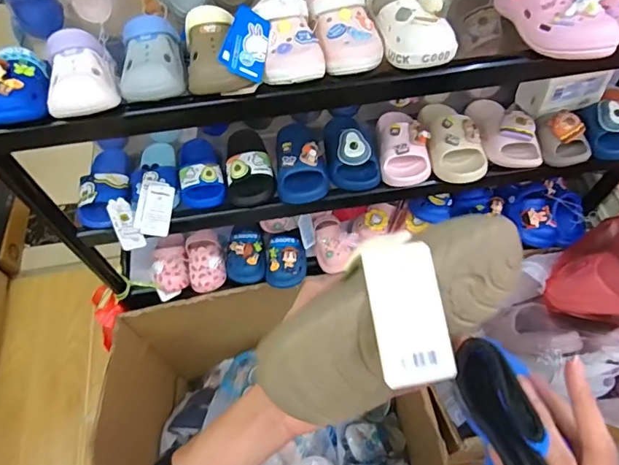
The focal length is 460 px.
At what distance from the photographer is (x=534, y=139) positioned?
0.827 metres

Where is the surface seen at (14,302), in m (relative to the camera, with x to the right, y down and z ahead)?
(-1.102, 0.262, 1.705)

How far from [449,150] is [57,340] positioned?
1.568m

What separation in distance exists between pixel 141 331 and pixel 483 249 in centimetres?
92.9

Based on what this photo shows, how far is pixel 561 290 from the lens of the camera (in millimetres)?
947

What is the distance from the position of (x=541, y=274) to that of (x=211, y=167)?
715 millimetres

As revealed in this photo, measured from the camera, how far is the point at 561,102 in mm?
870

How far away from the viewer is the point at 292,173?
0.809 meters

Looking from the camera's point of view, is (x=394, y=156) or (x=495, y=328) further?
(x=495, y=328)

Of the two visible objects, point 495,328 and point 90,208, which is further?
point 495,328

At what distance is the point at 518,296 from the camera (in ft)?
3.436

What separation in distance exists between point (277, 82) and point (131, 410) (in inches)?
40.78

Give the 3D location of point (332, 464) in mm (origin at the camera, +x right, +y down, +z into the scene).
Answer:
(55, 548, 1078)

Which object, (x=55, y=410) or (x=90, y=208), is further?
(x=55, y=410)

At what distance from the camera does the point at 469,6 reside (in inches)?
34.14

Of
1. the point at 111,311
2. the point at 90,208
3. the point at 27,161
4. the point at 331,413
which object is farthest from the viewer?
the point at 27,161

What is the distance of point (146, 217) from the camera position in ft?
2.607

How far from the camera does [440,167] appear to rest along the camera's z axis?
2.695 ft

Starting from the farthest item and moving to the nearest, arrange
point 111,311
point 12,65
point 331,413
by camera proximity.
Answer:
point 111,311 > point 12,65 > point 331,413

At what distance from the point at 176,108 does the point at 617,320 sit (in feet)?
2.870

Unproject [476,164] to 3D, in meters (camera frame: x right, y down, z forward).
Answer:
(0.300, -0.122, 0.817)

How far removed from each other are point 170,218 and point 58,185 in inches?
43.75

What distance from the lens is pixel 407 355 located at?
28.1cm
